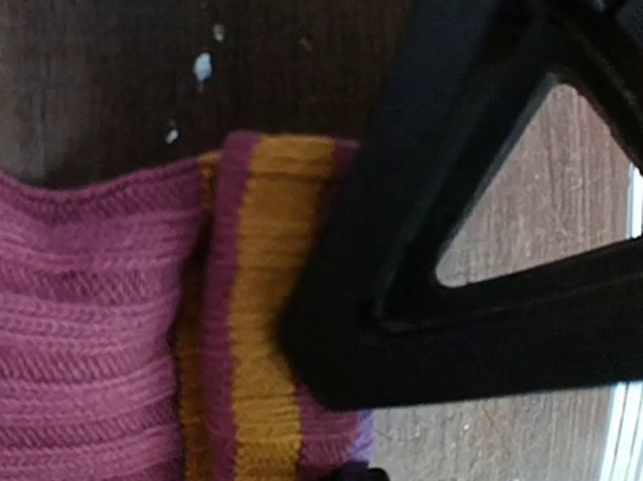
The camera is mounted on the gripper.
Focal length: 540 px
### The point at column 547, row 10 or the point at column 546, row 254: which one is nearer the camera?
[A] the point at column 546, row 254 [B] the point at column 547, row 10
B

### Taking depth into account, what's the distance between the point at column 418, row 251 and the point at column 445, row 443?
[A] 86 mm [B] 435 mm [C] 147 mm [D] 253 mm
A

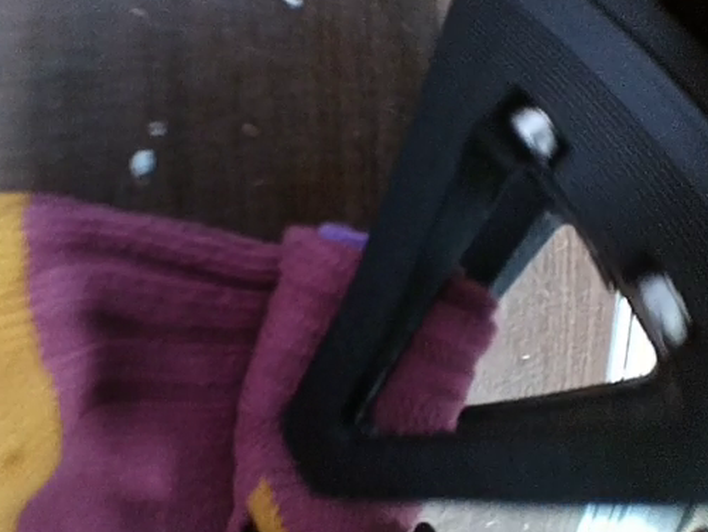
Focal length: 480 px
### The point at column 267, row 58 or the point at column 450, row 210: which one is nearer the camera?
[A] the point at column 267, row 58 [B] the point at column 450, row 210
B

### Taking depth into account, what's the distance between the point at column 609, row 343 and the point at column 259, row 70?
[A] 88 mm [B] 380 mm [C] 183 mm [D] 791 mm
C

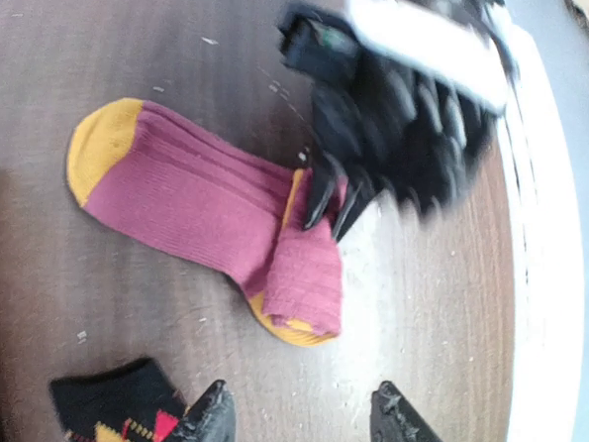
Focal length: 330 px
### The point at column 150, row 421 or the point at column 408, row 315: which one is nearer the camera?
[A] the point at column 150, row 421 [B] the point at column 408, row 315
A

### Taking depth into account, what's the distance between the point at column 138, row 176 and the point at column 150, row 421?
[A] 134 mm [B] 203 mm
A

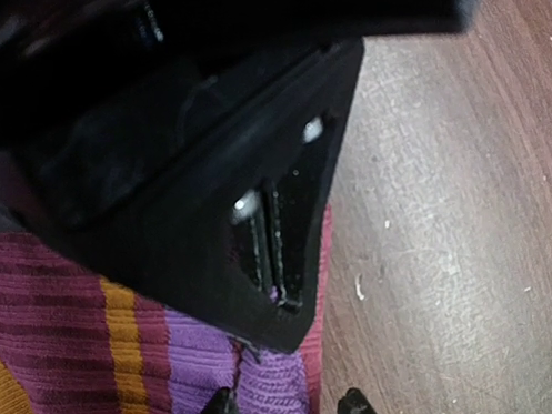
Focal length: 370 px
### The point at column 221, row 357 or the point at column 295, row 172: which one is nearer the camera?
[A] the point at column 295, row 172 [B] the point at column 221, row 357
A

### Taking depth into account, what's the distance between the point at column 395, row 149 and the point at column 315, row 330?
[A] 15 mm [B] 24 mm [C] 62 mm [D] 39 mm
C

